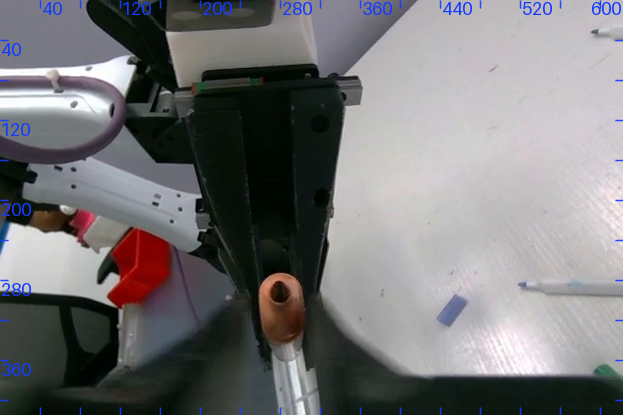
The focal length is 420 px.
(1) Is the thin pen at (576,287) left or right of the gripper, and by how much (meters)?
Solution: 0.233 right
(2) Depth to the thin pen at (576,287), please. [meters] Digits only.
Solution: 0.332
